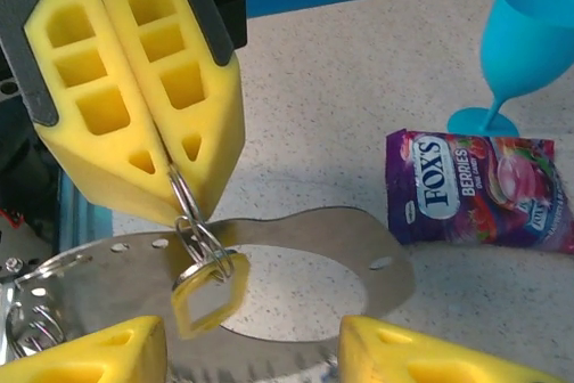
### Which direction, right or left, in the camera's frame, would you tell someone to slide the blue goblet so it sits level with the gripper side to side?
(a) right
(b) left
(b) left

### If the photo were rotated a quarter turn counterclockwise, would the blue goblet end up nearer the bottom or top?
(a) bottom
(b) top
(b) top

